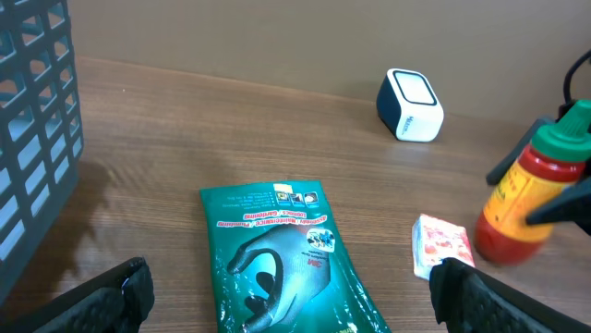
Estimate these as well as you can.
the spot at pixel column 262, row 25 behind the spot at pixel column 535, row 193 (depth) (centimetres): 25.9
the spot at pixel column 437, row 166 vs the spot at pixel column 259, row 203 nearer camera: spot at pixel column 259, row 203
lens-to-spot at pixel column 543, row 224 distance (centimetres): 27.5
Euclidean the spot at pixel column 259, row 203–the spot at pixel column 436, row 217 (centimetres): 23.1
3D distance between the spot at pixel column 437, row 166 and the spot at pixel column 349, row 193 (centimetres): 19.4
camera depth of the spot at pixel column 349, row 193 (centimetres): 38.7
